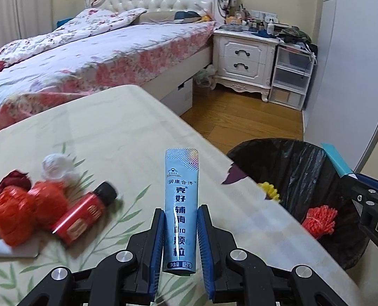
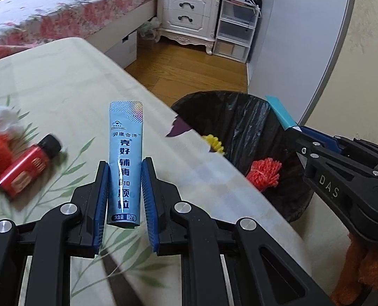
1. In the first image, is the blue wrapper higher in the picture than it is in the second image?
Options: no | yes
no
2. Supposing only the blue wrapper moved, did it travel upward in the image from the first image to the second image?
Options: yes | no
yes
